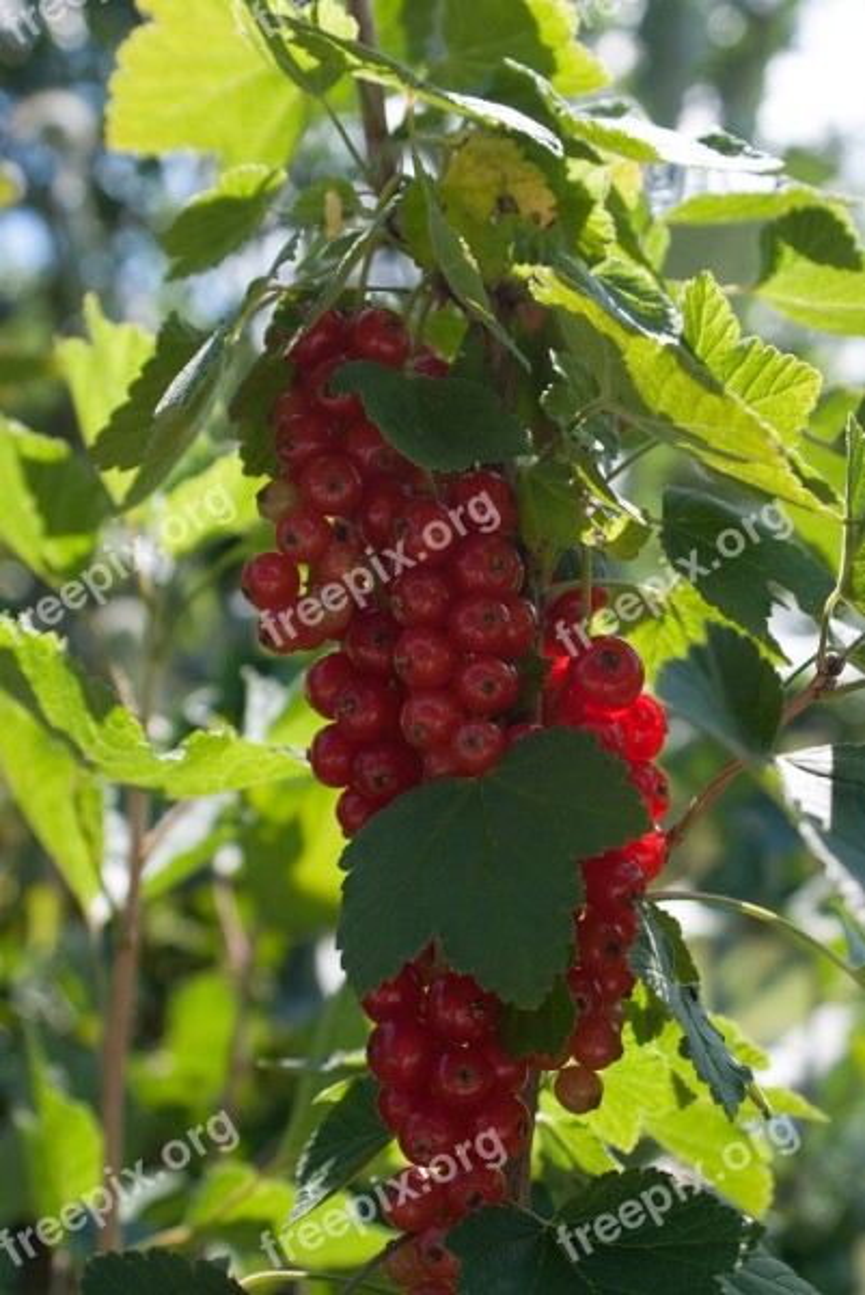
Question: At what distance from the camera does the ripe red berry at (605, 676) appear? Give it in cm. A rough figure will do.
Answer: 31 cm.

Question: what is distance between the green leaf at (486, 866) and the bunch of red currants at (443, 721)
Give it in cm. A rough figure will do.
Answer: 2 cm.

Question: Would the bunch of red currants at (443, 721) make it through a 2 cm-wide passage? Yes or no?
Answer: No.

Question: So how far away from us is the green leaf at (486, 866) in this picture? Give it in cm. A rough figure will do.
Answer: 29 cm.

